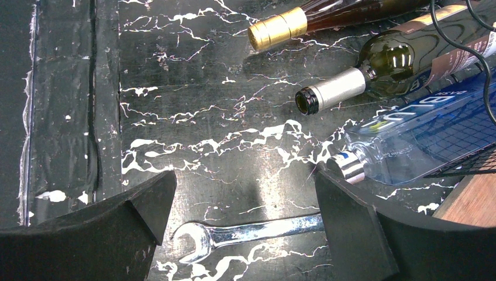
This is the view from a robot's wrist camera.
In standard image coordinates, is the x value of the silver cap at (345, 164) less than half the image width?
Answer:
No
On which side of the silver cap at (345, 164), left or right as the camera sees it, should a brace go so it doesn't tip when the gripper pulls it sideways?
Answer:
Left
